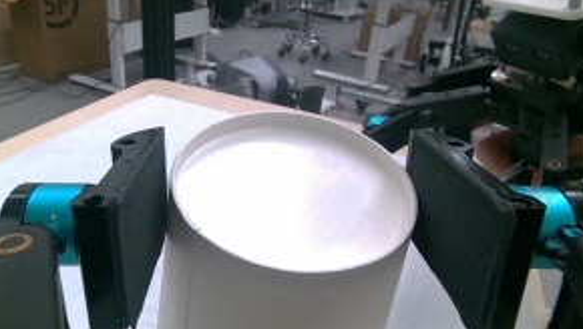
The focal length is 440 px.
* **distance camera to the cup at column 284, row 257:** 0.081 m
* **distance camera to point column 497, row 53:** 0.260 m
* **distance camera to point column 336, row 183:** 0.103 m
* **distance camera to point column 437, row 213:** 0.095 m
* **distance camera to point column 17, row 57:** 2.525 m
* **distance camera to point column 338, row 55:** 3.441 m
